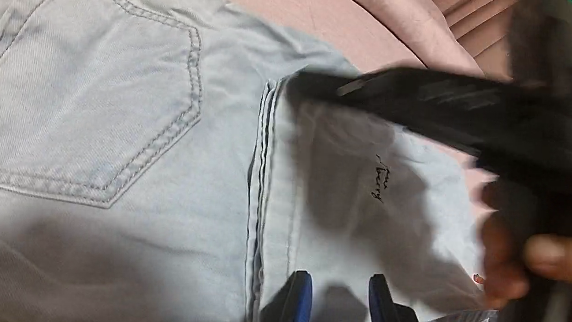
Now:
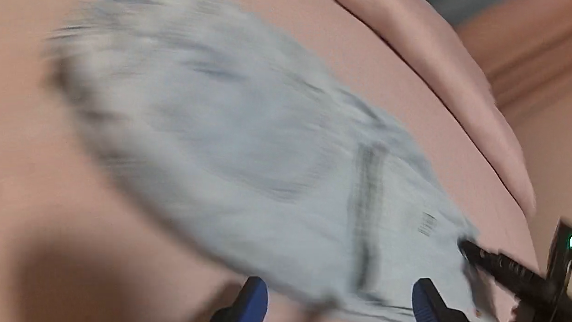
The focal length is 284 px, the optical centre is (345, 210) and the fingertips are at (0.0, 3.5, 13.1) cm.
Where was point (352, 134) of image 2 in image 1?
[246, 68]
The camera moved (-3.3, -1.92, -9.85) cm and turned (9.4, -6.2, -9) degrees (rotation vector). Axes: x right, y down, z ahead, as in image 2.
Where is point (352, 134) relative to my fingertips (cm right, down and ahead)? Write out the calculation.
Same point in image 1: (246, 68)
Lens distortion: too large to triangulate
Estimated depth ≈ 25.6 cm
Right of the camera ≈ 0.7 cm
Down from the camera ≈ -7.1 cm
Offset = (right, down, depth) - fingertips = (0.7, -7.1, 25.6) - (0.0, 3.5, 13.1) = (0.7, -10.6, 12.5) cm
Is that point where the fingertips would close? no
